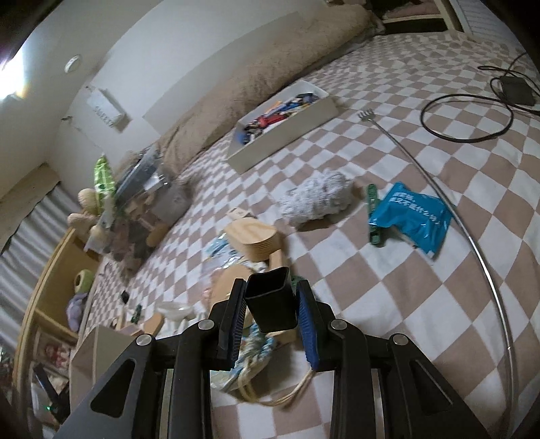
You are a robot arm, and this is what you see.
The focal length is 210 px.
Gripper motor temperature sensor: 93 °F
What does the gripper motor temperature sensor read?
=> The gripper motor temperature sensor reads 93 °F.
Point <296, 199> vs the small black square cup at <270, 297>: is the first one farther from the camera? True or false?
=> True
How distant is the blue packet at <412, 216> from the small black square cup at <270, 297> (centimeters)?
=> 12.4
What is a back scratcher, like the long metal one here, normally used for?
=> Scratching one's back
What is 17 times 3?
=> 51
Give me the depth of the blue packet at <412, 216>. Answer in centimeters.
=> 13.6
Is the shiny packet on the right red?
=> No, it's blue.
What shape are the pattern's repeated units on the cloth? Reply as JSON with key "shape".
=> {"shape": "square"}
Where along the depth axis is the white tray at <284, 125>, counting from the camera (centimeters)?
=> 38.0
